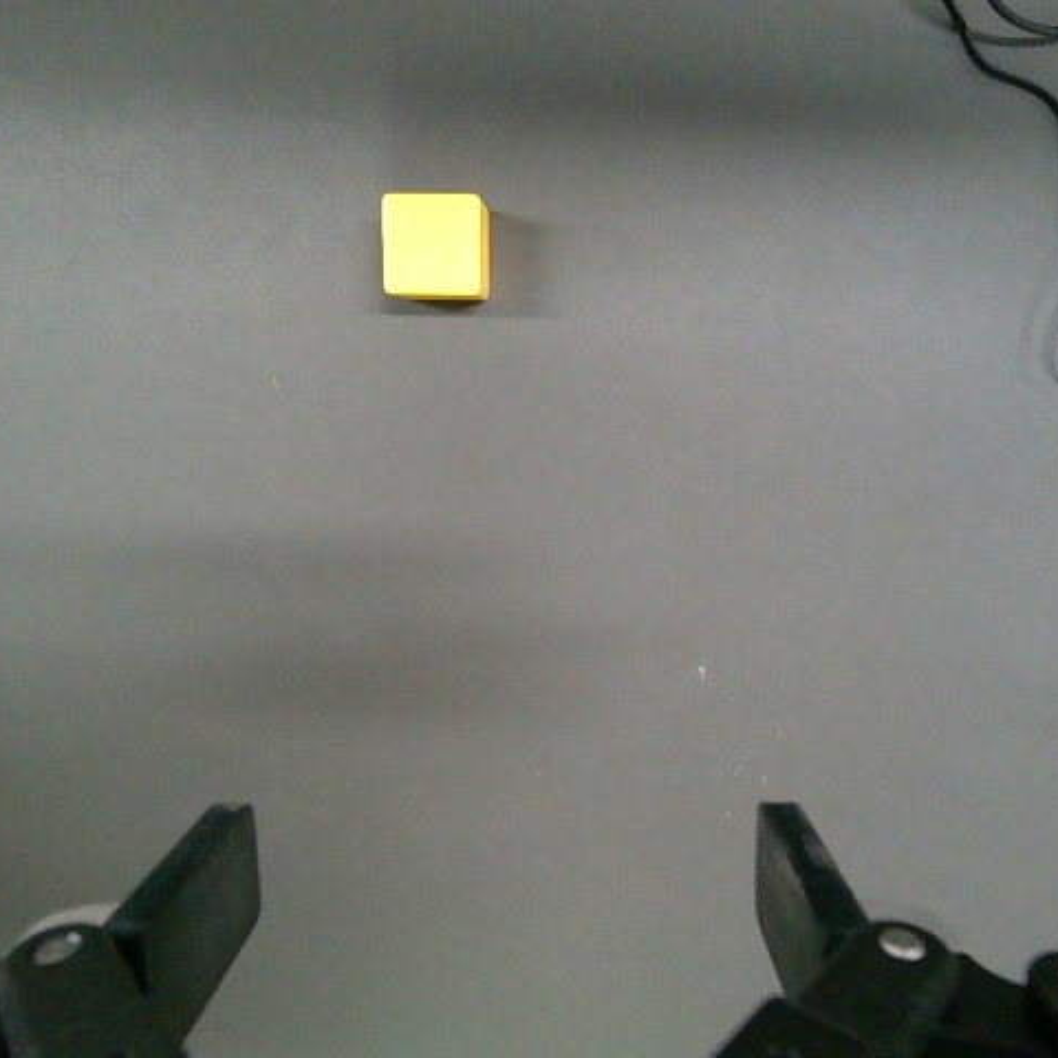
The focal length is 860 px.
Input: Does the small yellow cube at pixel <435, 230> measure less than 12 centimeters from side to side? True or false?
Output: True
